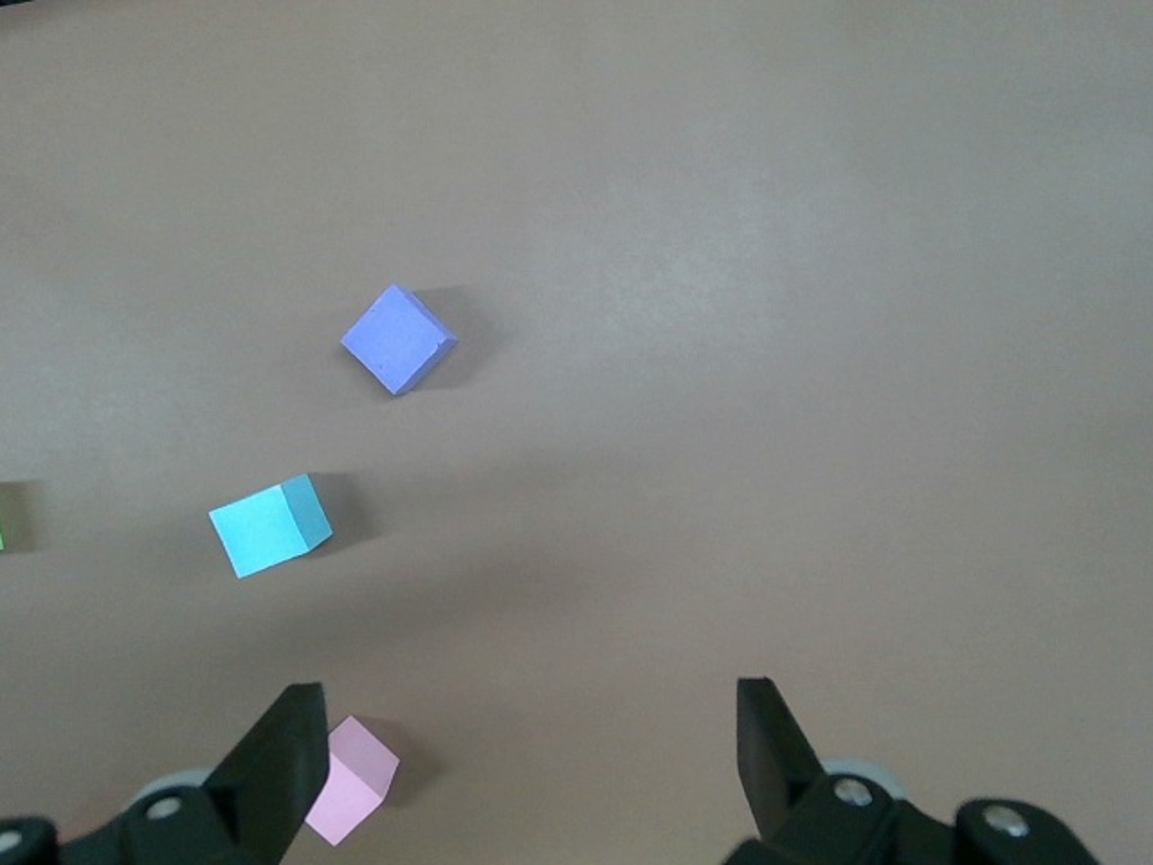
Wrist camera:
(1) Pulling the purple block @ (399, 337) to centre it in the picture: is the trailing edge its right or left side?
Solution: left
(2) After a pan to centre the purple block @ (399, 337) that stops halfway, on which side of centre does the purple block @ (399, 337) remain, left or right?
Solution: left
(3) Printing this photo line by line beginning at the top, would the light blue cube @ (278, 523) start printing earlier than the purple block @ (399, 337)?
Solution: no
